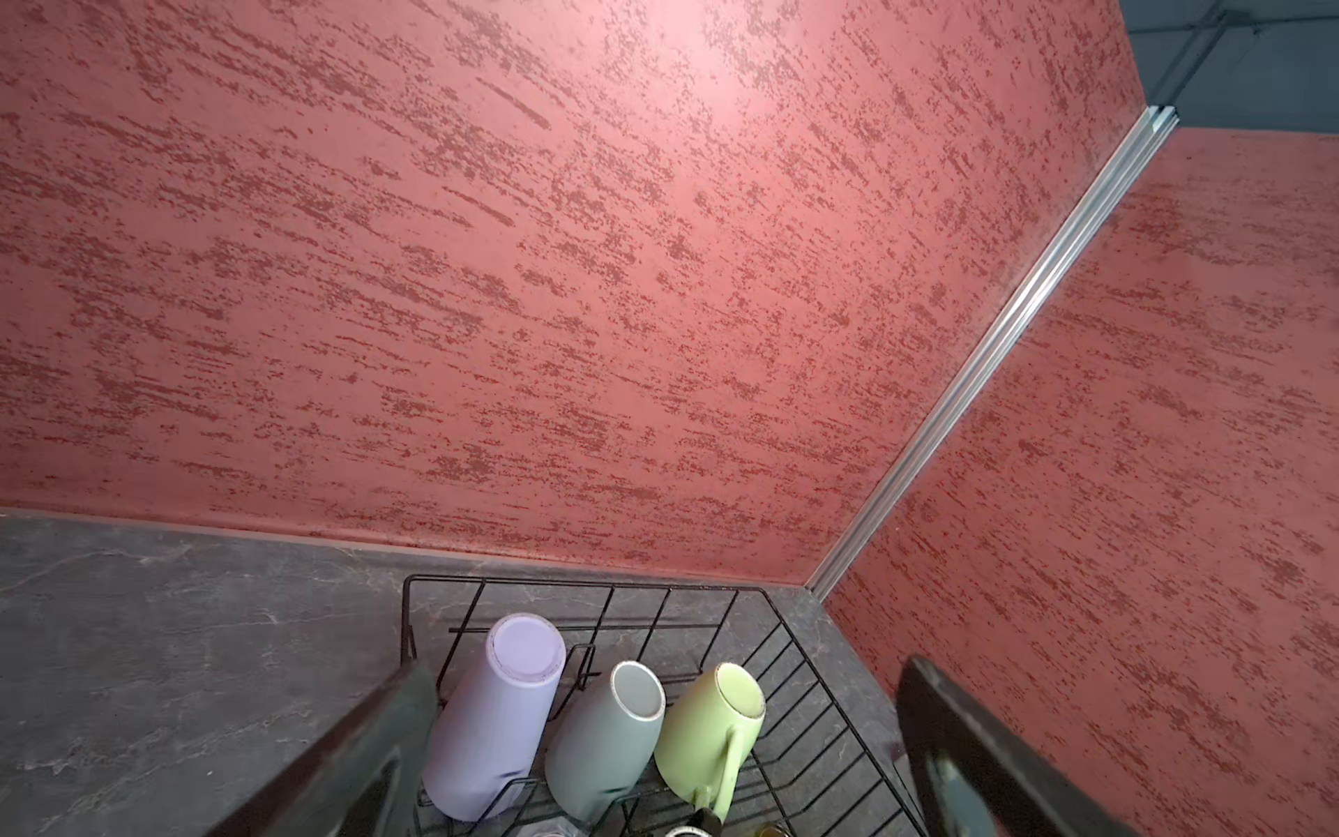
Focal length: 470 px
Input: If this photo were rotated a full 360 degrees, would the lilac tumbler end up to the left or right of the pale green mug at (702, 730)?
A. left B. right
Output: A.
Input: Switching this landscape shot to portrait by rotating it 90 degrees to the left, is the lilac tumbler below or above the pale green mug at (702, 730)?
A. below B. above
Output: A.
